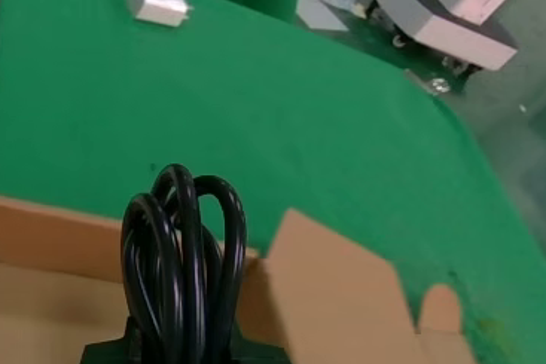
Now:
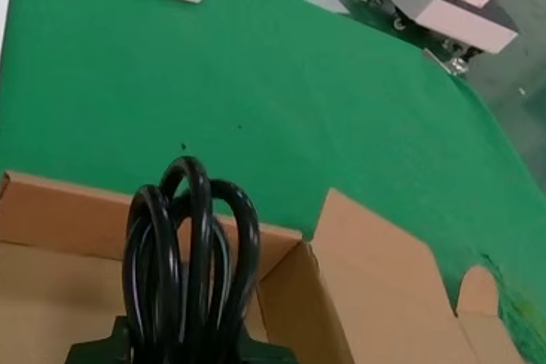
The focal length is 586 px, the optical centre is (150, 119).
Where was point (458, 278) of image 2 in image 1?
[421, 296]
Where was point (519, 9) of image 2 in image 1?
[520, 26]
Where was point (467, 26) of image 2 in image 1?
[466, 43]
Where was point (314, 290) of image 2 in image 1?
[266, 306]
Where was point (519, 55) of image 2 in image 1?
[520, 72]
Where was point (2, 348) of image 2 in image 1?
out of view
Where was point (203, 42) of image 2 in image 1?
[179, 65]
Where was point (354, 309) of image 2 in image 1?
[304, 325]
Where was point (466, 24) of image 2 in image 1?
[465, 41]
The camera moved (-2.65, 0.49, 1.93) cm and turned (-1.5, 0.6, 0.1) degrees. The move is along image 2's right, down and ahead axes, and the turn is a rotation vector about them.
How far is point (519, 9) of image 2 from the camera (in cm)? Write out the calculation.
Match in image 1: (520, 26)
Lens distortion: too large to triangulate
Estimated depth ~ 438.4 cm
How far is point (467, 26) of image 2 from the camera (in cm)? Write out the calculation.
Match in image 1: (466, 43)
Lens distortion: small
With the camera's turn undone = (466, 43) rotated by (1.5, -0.6, -0.1) degrees = (459, 27)
Shift in x = 459 - 467 = -8 px, too small to triangulate
Estimated depth ~ 283.0 cm
